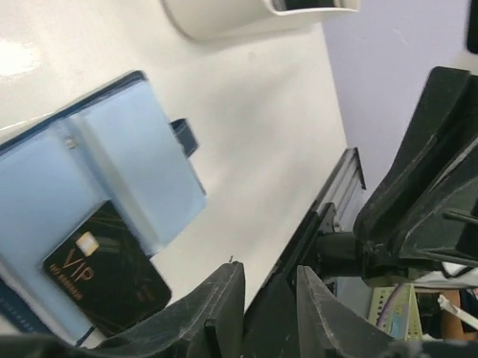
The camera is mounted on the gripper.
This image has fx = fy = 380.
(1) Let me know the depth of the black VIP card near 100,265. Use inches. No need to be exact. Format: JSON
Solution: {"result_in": 8}
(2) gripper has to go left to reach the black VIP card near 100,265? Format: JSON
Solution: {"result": true}
